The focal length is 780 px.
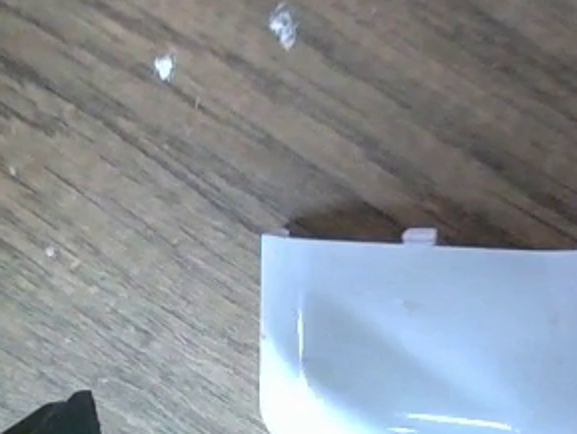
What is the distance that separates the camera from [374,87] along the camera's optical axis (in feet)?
0.429

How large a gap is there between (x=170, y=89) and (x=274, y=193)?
27 millimetres

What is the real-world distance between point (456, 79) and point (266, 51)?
3.4cm

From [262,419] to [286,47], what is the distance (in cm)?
6.6

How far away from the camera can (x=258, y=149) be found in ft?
0.457

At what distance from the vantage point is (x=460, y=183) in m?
0.127

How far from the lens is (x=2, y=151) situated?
158mm

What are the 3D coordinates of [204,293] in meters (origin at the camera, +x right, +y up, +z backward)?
(-0.015, -0.013, -0.145)

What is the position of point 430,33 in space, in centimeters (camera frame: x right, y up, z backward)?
(2.4, 3.1, -12.6)

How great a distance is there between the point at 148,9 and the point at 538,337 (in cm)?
8.9

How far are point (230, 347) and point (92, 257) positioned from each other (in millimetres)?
31

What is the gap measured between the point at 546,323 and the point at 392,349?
0.080 feet

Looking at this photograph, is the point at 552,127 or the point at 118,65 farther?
the point at 118,65

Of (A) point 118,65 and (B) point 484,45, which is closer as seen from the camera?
(B) point 484,45

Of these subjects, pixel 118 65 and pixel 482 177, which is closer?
pixel 482 177

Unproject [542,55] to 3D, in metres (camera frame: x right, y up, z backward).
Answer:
(0.041, 0.026, -0.120)

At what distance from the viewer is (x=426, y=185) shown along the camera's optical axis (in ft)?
0.423

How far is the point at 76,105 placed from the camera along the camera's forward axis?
0.151 m

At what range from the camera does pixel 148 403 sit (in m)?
0.151

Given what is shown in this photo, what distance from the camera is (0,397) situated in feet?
0.534

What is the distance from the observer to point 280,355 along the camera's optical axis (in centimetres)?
13.1
